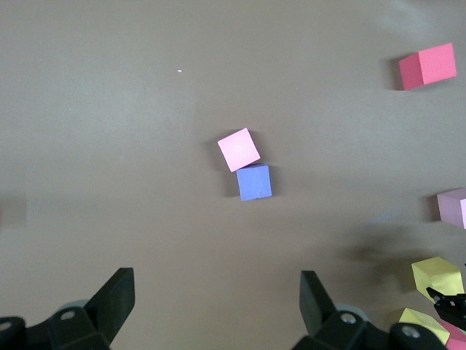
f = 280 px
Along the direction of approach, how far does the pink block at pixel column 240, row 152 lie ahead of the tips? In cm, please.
approx. 36.4 cm
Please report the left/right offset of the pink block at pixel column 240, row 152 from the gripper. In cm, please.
2.0 cm to the right
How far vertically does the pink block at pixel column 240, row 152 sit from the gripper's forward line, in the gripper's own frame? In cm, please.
7.7 cm up
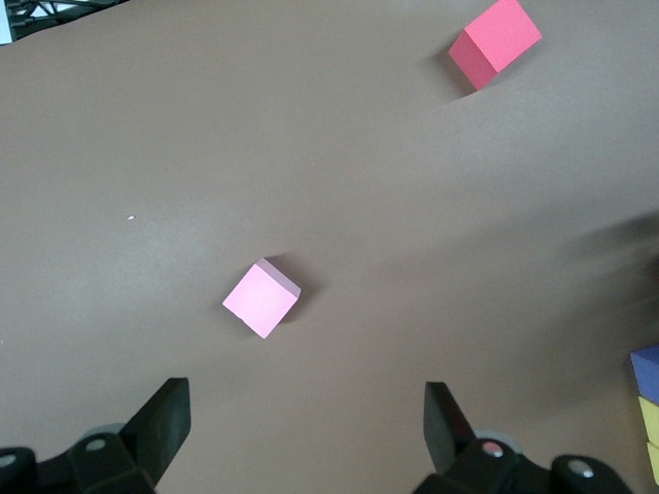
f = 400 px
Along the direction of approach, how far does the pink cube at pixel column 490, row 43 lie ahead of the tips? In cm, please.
approx. 28.0 cm
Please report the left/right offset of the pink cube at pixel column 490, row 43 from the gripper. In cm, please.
17.8 cm to the right
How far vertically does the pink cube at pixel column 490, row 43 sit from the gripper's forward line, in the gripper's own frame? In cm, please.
26.0 cm up
